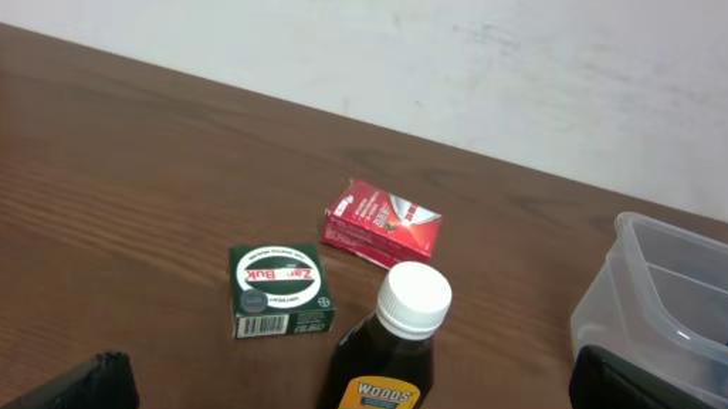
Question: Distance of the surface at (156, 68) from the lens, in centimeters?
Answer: Approximately 59.0 cm.

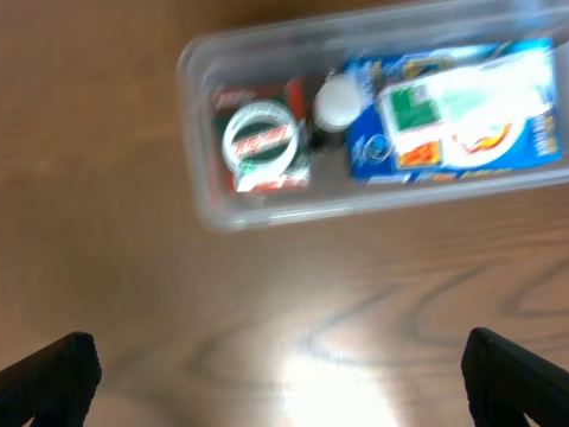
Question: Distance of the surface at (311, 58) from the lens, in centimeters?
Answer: Approximately 31.0 cm.

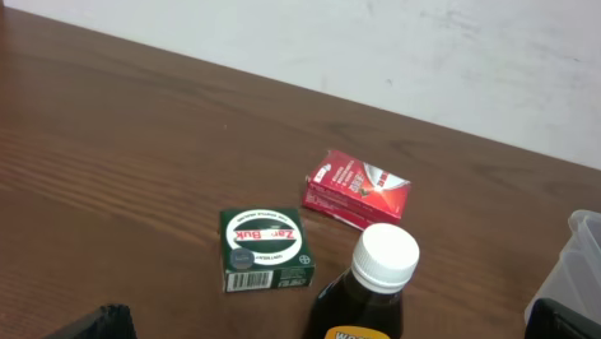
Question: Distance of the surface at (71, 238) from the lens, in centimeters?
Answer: Approximately 30.4 cm.

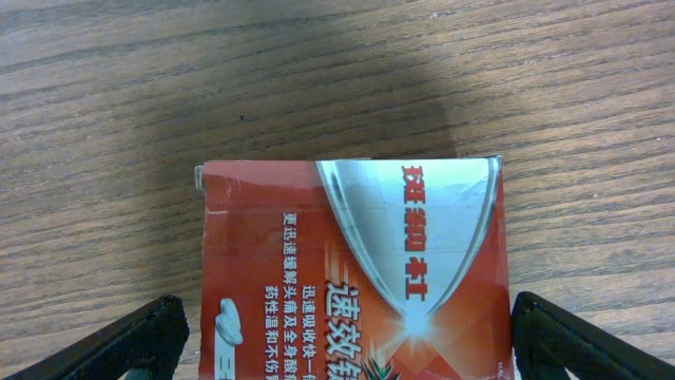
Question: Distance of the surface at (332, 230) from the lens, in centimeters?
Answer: Approximately 9.2 cm.

